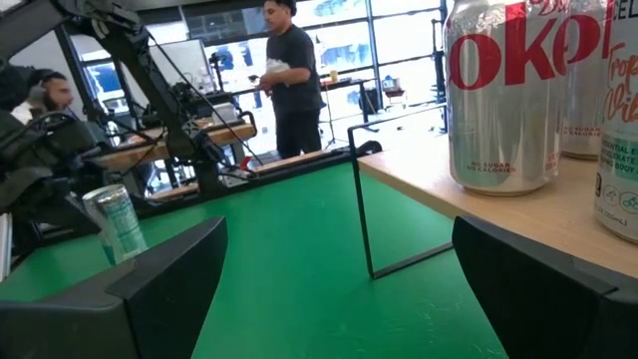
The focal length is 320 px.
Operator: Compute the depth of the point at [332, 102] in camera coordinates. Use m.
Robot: 3.223 m.
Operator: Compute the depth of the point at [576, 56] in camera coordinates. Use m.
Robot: 0.217 m.
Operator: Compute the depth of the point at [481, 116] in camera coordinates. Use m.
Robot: 0.182 m.
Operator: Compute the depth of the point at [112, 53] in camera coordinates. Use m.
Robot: 0.560 m.
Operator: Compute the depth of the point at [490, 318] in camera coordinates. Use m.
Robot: 0.089 m.
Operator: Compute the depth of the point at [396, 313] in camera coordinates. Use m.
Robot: 0.309 m.
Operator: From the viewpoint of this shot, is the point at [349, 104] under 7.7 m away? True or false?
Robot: True.
